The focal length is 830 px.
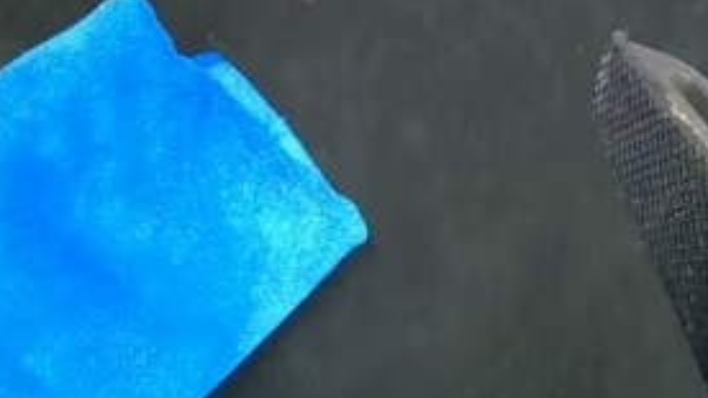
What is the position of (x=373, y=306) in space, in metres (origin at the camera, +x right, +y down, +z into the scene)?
(0.005, 0.036, 0.295)

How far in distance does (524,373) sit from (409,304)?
1.90 inches

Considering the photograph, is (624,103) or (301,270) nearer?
(624,103)

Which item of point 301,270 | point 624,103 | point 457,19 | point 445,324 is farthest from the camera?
point 457,19

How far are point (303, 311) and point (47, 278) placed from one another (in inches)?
3.66

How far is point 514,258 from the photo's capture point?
1.043 feet

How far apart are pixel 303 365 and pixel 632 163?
182 mm

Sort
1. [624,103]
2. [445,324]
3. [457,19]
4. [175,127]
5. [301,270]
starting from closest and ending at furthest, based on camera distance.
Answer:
[624,103] → [175,127] → [301,270] → [445,324] → [457,19]

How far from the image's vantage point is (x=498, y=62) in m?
0.330

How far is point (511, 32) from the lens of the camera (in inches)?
13.20

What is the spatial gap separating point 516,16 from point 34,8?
0.187m

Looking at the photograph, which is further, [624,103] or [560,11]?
[560,11]

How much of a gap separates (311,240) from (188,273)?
0.042 m

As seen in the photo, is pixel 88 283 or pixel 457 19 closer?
pixel 88 283

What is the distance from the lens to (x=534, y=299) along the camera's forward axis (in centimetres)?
31.8

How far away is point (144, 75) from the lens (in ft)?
0.763

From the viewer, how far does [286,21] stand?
301 millimetres

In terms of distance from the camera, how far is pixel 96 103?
229 millimetres

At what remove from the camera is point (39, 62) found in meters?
0.225

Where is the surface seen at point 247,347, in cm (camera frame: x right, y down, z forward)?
(-3.3, 4.5, 25.7)

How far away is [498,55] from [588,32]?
0.144 ft

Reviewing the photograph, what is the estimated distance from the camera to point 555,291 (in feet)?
1.054

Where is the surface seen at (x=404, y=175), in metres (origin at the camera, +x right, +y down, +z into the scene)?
(0.017, -0.009, 0.308)
